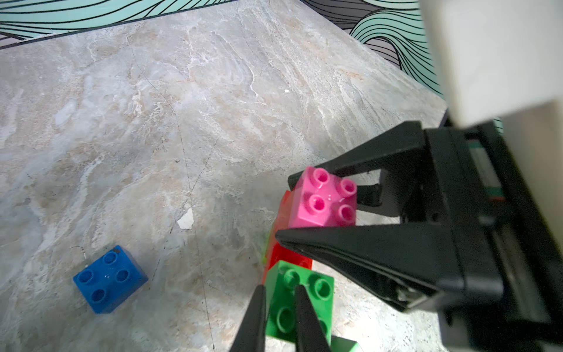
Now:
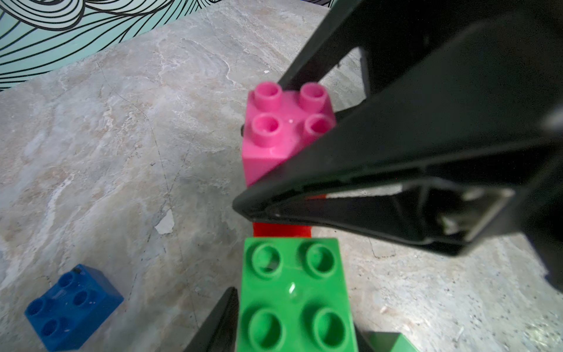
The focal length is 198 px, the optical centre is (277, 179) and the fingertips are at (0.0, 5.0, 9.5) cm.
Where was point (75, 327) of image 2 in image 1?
[116, 297]
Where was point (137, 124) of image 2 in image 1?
[164, 116]
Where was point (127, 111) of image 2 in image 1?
[156, 100]
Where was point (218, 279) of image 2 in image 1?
[226, 276]
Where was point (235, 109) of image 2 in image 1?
[254, 123]
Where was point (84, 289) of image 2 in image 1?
[125, 268]
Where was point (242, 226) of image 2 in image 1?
[250, 236]
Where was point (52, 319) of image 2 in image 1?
[100, 289]
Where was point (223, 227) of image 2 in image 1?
[234, 233]
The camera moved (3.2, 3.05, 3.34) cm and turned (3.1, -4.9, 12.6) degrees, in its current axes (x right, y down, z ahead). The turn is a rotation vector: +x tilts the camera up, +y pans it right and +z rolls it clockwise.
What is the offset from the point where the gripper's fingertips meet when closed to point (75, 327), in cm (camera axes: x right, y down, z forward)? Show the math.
Match in image 1: (116, 297)
Lens distortion: small
Corrected for the turn = (116, 297) rotated by (-3.1, 4.9, -12.6) degrees = (166, 335)
Shift in x = 166 - 75 = 91 px
Pixels from centre = 166 - 277 = -111 px
Depth = (focal length * move right - pixels from centre * move ahead) / shift = (198 * 3.2 - (-111) * 3.34) / 91 = (633.6 - (-370.74)) / 91 = 1004.34 / 91 = 11.0 cm
Right of the camera ≈ -11.3 cm
Down from the camera ≈ 7.7 cm
Offset = (right, down, depth) - fingertips = (-11.3, 7.7, 11.0) - (0.0, 5.0, 9.5) = (-11.3, 2.7, 1.5) cm
If I closed now, would that point be between the fingertips? no
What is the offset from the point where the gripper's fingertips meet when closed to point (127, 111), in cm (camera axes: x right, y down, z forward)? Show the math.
Match in image 1: (156, 100)
Lens distortion: small
Corrected for the turn = (156, 100) rotated by (-3.1, 4.9, -12.6) degrees = (168, 140)
Shift in x = 168 - 127 = 41 px
Pixels from centre = 168 - 277 = -109 px
Depth = (focal length * move right - pixels from centre * move ahead) / shift = (198 * 3.2 - (-109) * 3.34) / 41 = (633.6 - (-364.06)) / 41 = 997.66 / 41 = 24.3 cm
Right of the camera ≈ -18.5 cm
Down from the camera ≈ -7.9 cm
Offset = (right, down, depth) - fingertips = (-18.5, -7.9, 24.3) - (0.0, 5.0, 9.5) = (-18.5, -12.9, 14.8) cm
If I closed now, would that point be between the fingertips? no
